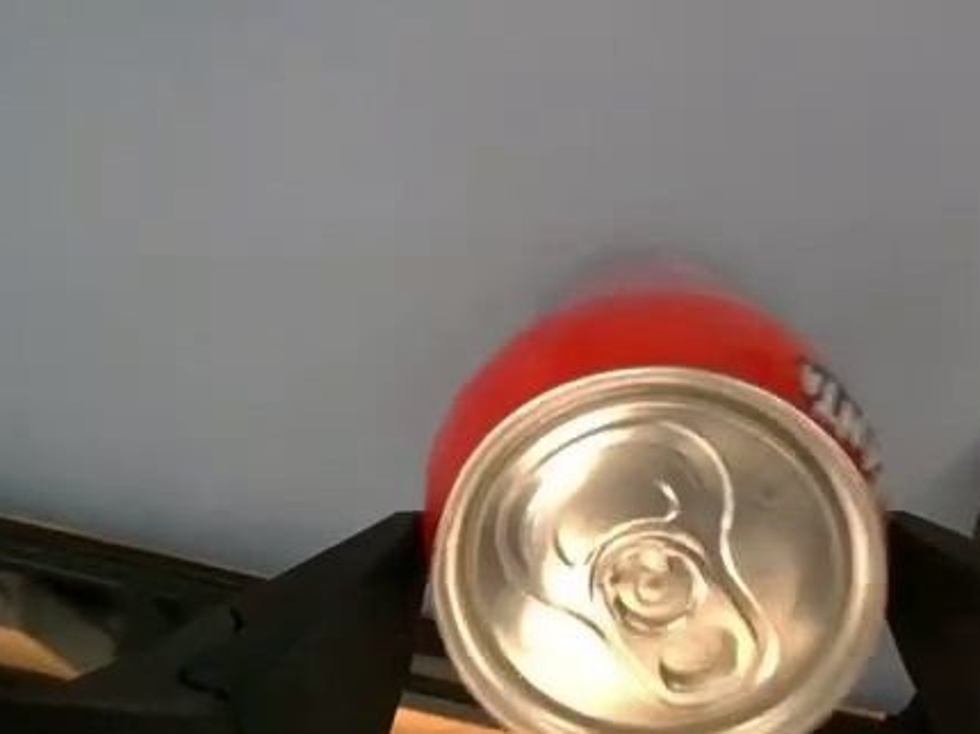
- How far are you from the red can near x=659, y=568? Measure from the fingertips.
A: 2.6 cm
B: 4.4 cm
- A
